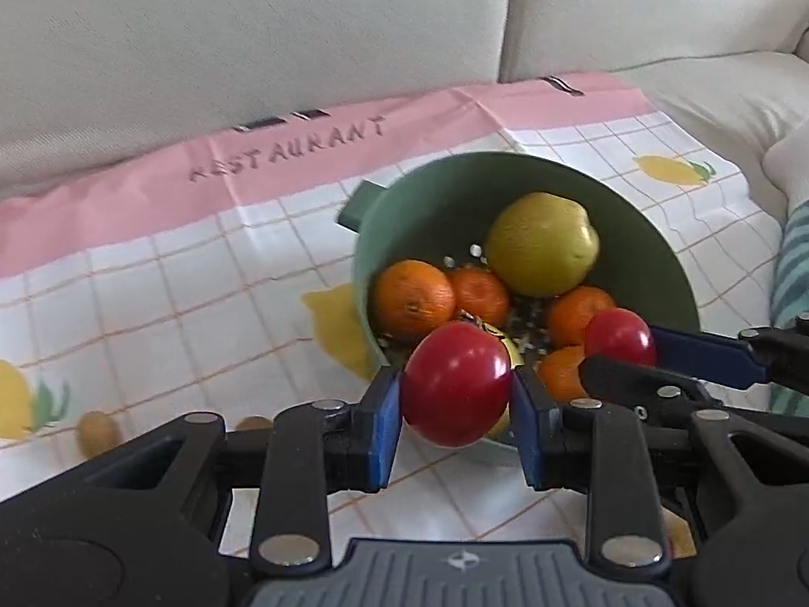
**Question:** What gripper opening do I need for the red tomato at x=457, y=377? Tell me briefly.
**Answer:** 2.7 centimetres wide.

